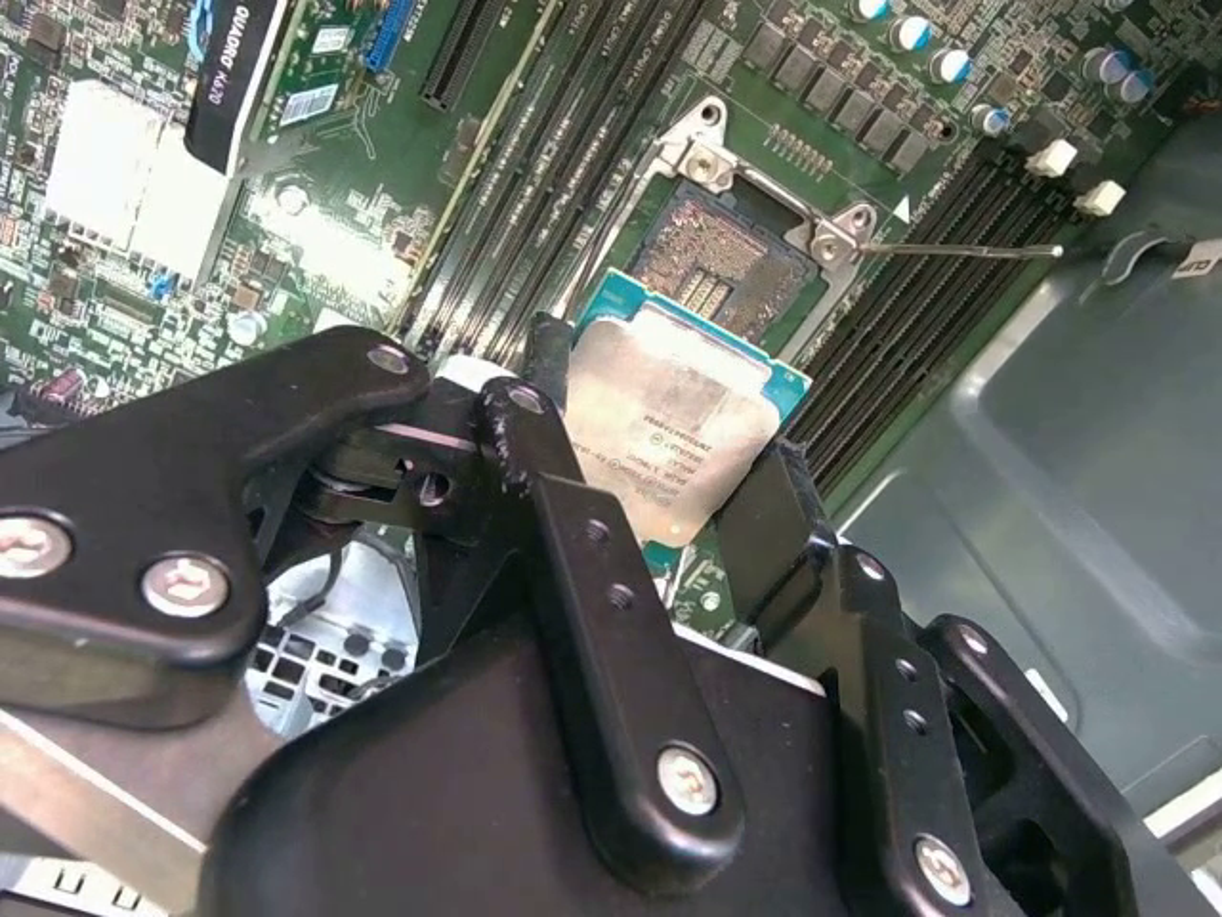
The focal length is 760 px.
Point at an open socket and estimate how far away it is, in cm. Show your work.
Location: (726, 268)
Edges: (655, 225), (788, 307)
Span in pixels = √((788 − 655)² + (307 − 225)²) = 156 px
Real span ≈ 5.0 cm
Distance = focal length × real span ÷ span in pixels = 760 × 5.0 ÷ 156 = 24.4 cm
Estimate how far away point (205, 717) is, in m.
0.060
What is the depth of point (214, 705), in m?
0.060
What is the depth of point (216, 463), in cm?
7.3
